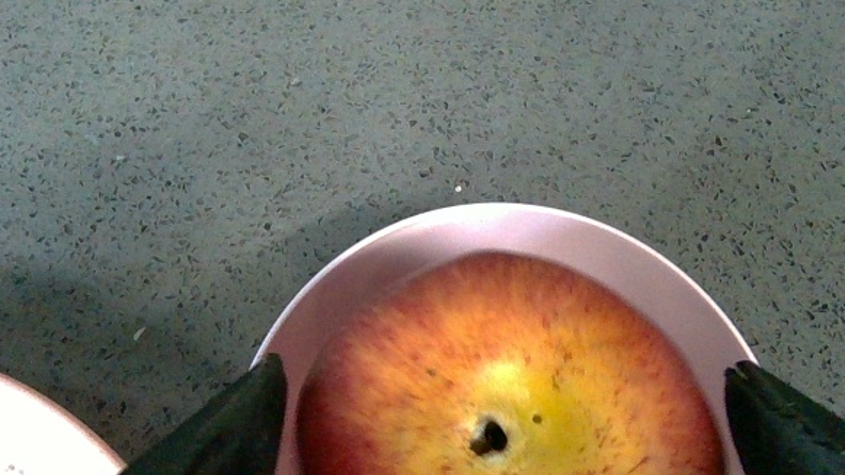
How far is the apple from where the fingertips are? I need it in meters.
Approx. 0.020 m.

